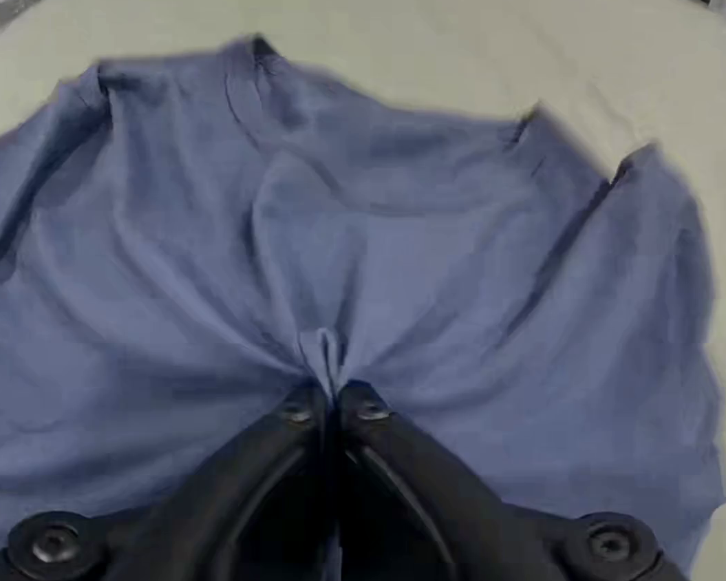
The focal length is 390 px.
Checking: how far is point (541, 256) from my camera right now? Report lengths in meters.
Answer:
About 0.189 meters from the camera.
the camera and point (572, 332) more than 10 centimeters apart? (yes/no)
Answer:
Yes
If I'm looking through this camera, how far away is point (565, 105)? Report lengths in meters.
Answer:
It's 0.245 meters away.
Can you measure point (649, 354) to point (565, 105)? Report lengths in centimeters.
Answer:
Somewhere around 18.5 centimeters.
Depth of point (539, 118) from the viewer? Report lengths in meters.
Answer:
Close to 0.225 meters.
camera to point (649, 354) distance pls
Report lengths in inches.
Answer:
I'd say 6.7 inches.
